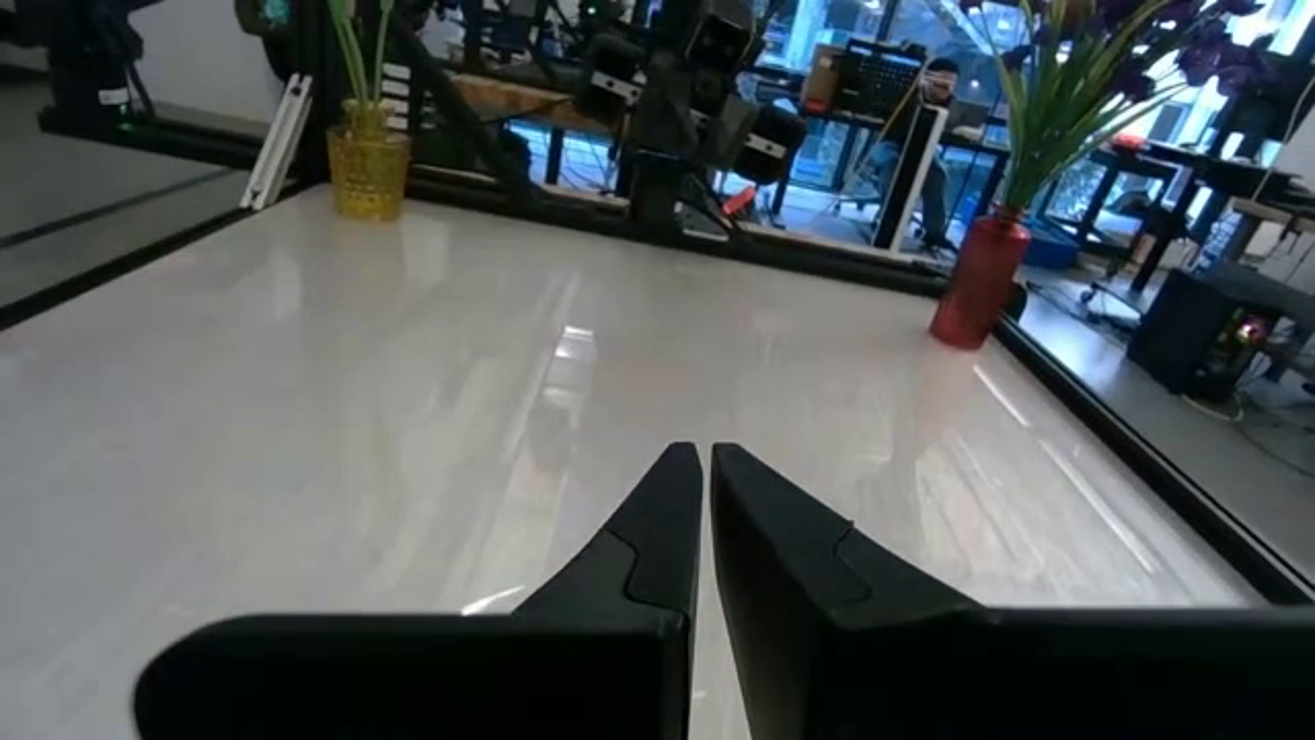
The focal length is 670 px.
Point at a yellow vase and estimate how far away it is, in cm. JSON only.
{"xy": [366, 146], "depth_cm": 60.5}
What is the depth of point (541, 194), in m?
0.740
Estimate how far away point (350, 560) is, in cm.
27.8
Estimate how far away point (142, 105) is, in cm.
70.5
